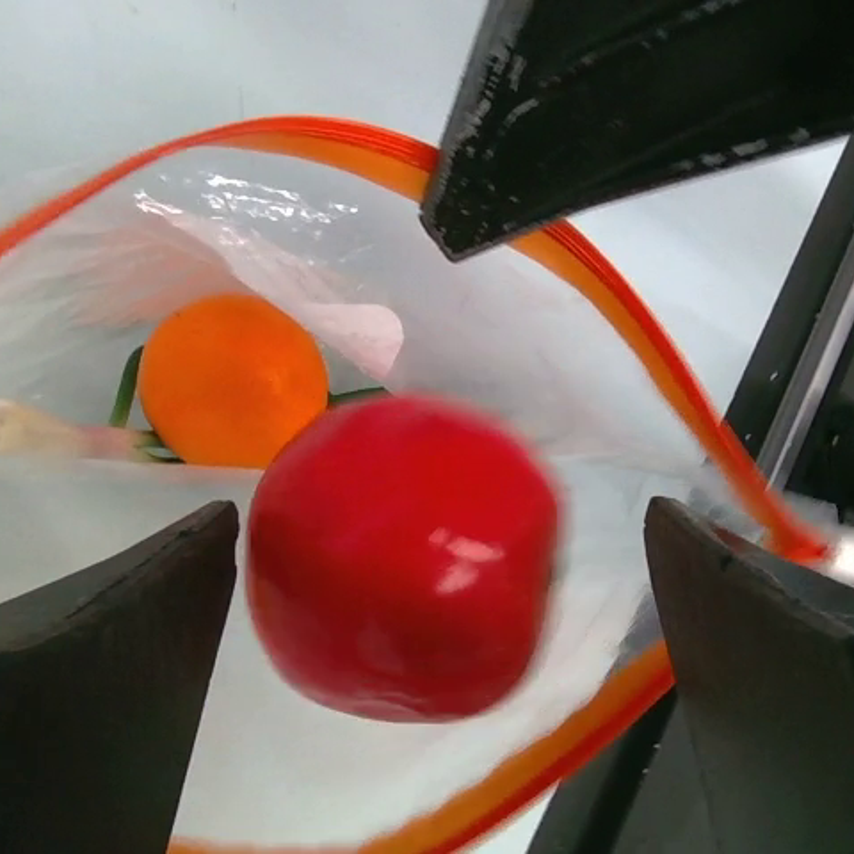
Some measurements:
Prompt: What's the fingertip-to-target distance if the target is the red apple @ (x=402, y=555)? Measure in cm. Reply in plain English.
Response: From the fingertips, the distance to the red apple @ (x=402, y=555) comes to 2.4 cm.

